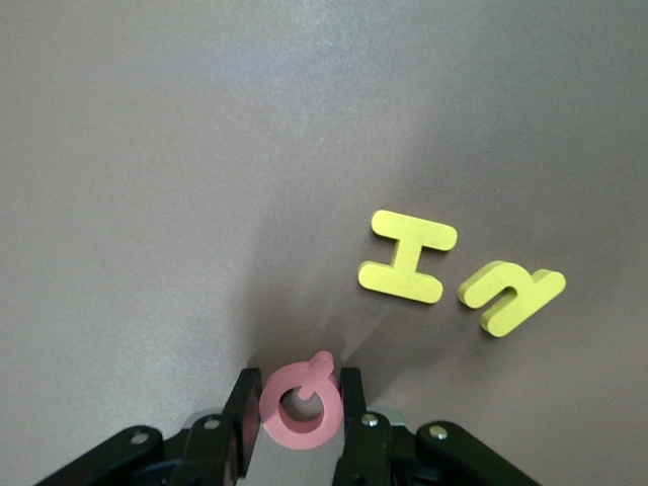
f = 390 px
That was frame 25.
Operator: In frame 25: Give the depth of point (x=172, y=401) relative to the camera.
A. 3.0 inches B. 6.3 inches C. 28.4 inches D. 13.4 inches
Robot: B
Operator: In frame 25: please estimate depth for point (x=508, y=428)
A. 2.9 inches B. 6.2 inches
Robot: B
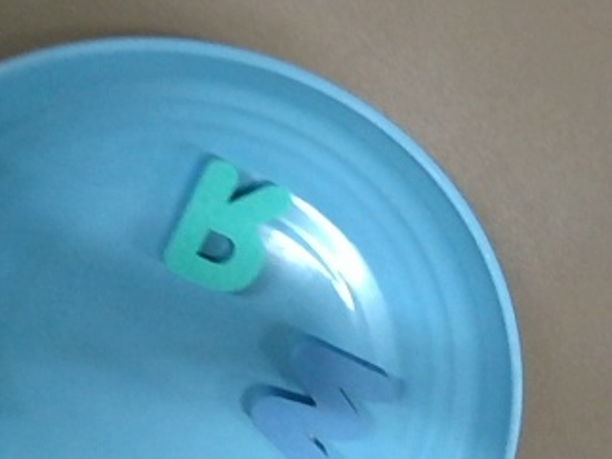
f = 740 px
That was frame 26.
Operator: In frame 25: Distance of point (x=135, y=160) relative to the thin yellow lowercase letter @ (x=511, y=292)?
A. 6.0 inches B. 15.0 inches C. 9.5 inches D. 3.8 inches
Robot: A
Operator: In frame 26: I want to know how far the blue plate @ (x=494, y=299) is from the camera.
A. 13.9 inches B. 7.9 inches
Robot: B
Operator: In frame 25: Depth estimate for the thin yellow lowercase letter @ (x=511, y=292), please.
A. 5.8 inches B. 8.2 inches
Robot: A
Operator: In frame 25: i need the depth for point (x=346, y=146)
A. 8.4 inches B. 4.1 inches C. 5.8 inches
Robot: C
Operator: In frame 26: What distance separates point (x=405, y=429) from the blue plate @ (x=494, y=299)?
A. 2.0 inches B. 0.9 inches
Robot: A
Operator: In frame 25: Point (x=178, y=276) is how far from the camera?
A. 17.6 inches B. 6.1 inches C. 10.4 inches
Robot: B
